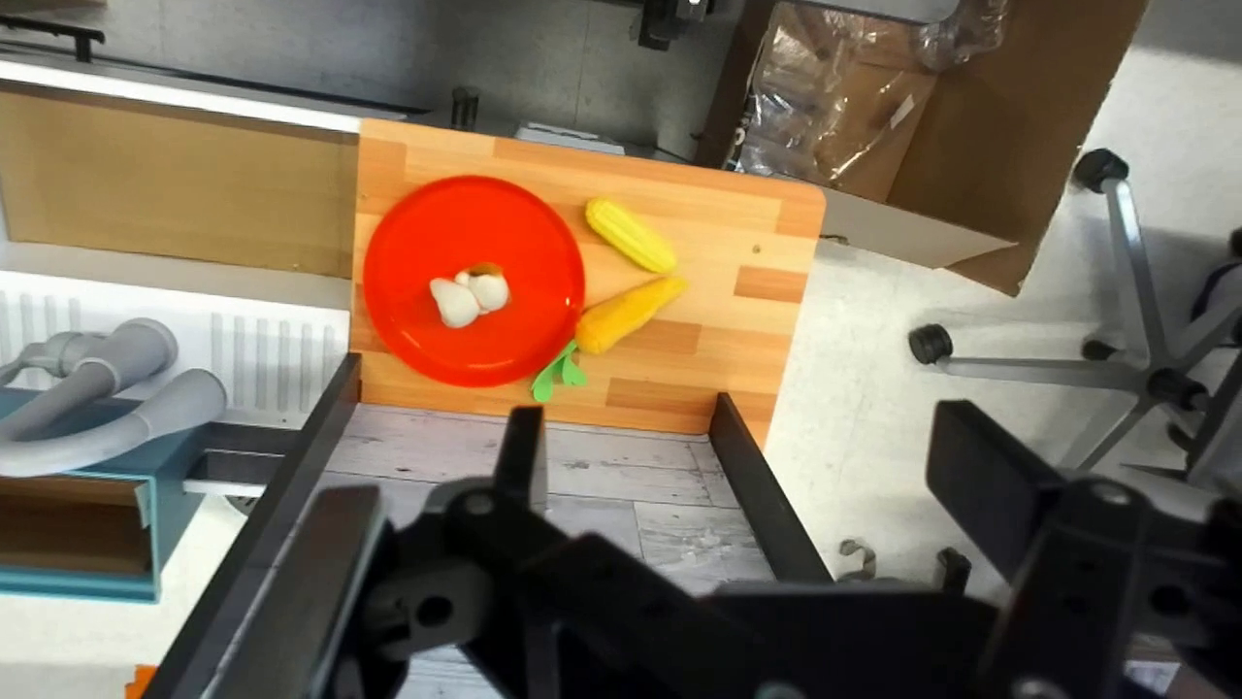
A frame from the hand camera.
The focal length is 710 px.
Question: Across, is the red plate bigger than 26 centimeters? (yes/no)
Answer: no

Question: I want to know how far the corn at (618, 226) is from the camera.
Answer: That's 57.7 centimeters.

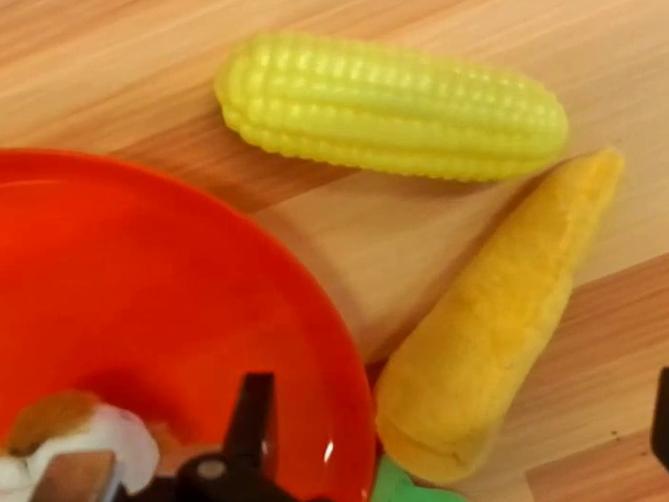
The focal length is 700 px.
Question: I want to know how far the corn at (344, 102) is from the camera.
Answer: That's 16.8 centimeters.

